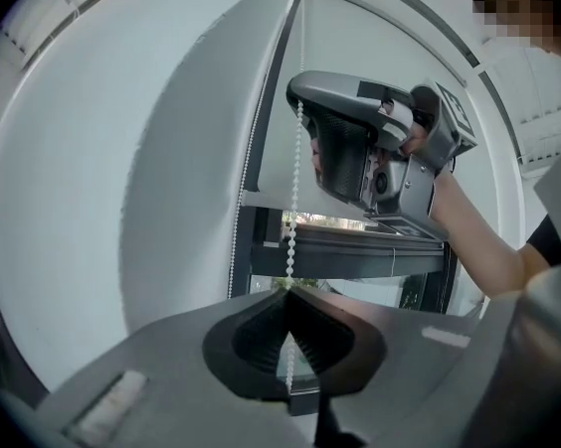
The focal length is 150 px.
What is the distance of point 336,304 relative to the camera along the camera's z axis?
0.075 metres

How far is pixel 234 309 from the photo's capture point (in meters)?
0.072

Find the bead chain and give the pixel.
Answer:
[295, 165]

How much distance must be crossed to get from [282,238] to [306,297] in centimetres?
23.5

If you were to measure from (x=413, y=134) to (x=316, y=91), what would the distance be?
93 mm

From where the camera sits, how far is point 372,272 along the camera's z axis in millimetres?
358

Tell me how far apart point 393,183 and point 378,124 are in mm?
51

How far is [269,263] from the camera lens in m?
0.320

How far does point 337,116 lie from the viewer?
4.13 inches

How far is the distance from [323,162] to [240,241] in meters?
0.205

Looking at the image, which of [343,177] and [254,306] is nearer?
[254,306]

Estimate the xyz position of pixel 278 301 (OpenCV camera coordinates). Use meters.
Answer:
(-0.002, 0.048, 0.087)

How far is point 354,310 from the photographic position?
0.067 metres

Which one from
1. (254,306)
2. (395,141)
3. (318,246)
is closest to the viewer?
(254,306)

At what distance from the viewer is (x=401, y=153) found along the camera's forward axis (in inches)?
4.27

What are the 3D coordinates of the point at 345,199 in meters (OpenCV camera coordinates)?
(0.063, -0.024, 0.136)

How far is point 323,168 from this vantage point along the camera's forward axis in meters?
0.134
